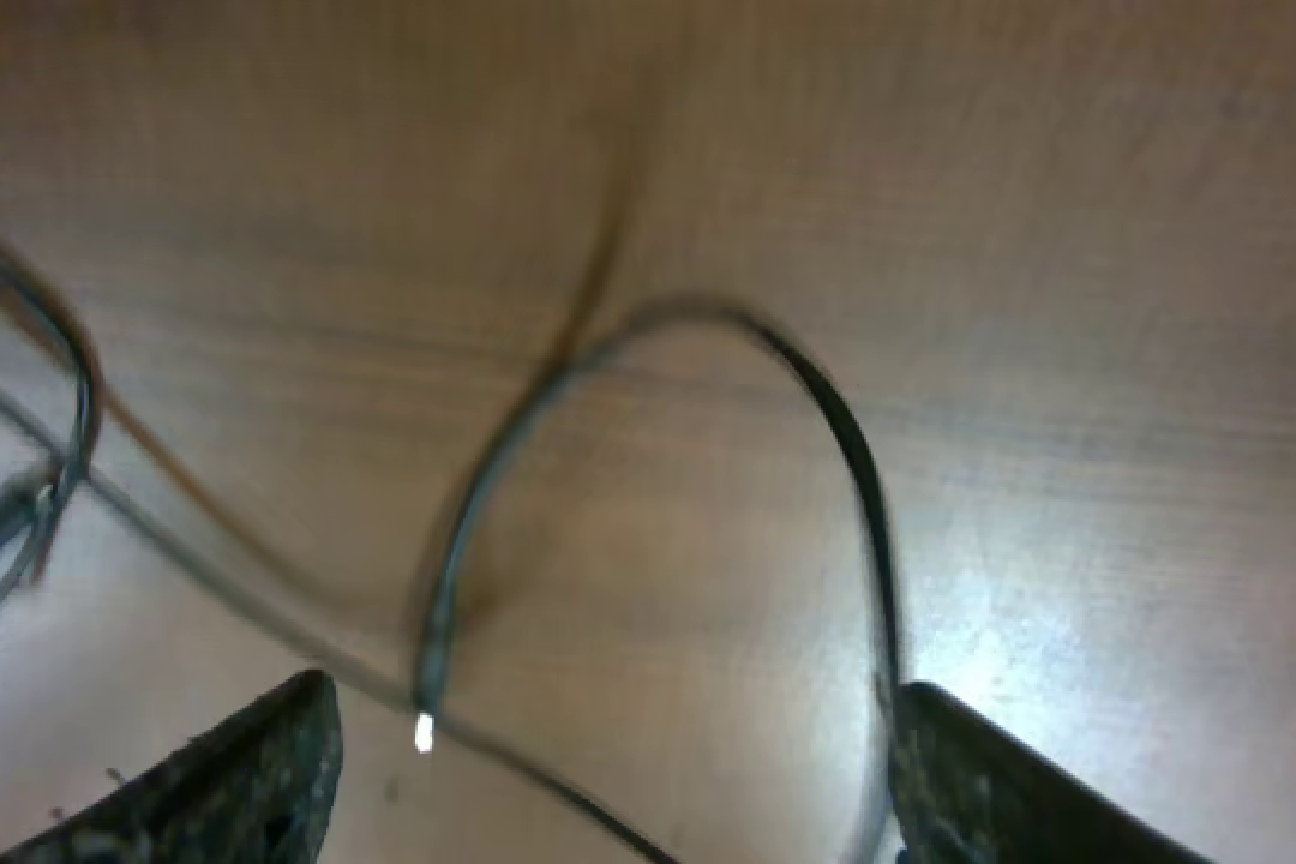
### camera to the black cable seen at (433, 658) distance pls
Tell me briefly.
23.0 cm or so.

